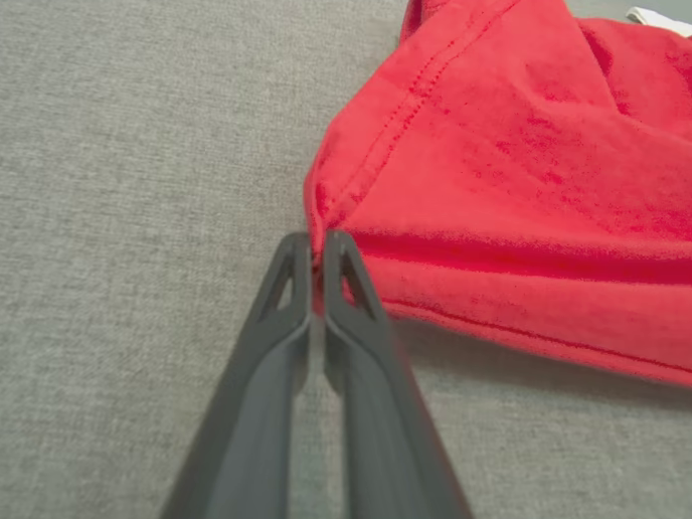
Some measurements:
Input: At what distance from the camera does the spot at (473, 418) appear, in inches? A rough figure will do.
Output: 5 inches
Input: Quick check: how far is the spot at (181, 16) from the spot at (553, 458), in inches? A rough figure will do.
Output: 8 inches
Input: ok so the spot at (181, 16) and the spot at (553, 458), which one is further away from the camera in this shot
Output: the spot at (181, 16)
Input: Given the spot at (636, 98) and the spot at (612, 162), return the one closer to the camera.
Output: the spot at (612, 162)
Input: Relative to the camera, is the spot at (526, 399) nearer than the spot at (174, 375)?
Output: no
